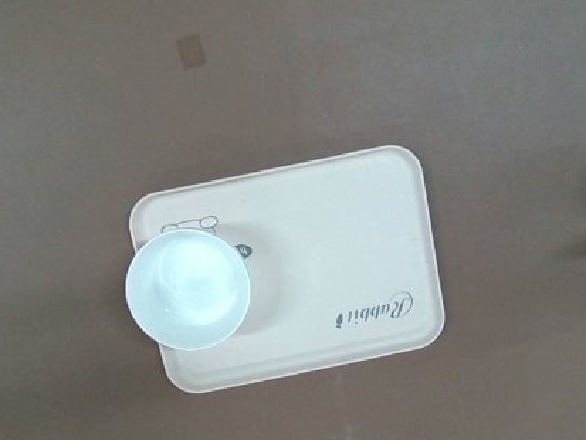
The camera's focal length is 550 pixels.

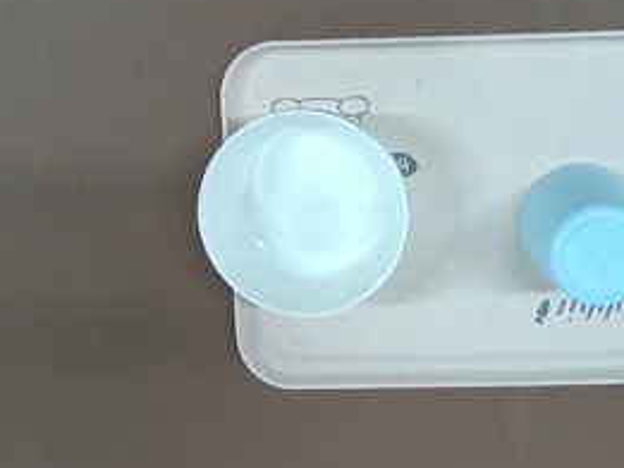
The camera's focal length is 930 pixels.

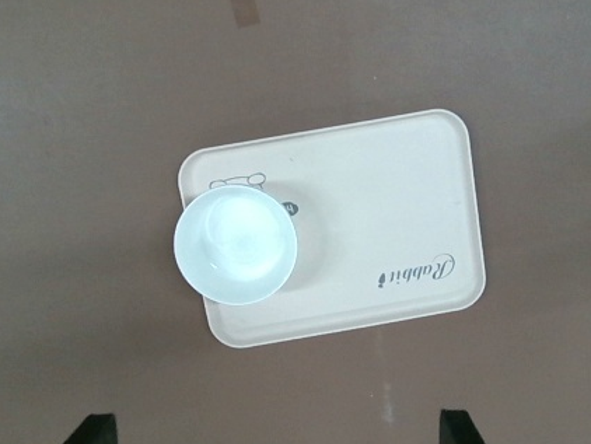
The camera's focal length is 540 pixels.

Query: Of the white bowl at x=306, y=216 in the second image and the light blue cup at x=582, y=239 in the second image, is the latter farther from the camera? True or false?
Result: false
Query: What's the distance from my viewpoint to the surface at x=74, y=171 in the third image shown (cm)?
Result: The surface at x=74, y=171 in the third image shown sits about 57.4 centimetres away.
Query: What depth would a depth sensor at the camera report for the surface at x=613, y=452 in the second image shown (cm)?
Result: Close to 59.5 centimetres.
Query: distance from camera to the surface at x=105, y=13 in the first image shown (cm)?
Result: It's about 54.7 centimetres away.
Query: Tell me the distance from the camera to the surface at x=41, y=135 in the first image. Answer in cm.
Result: The depth is 55.5 centimetres.
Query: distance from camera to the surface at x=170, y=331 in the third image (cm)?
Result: Around 60.5 centimetres.
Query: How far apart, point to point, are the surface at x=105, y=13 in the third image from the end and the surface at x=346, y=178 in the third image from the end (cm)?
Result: That's roughly 28.8 centimetres.
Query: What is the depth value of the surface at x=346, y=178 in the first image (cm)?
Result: 57.3 centimetres or so.
